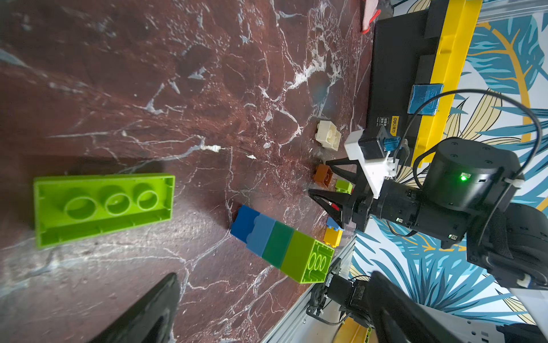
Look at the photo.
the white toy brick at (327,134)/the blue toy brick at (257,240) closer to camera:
the blue toy brick
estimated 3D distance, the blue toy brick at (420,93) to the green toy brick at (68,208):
60 centimetres
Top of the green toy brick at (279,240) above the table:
8 centimetres
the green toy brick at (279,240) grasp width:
2 centimetres
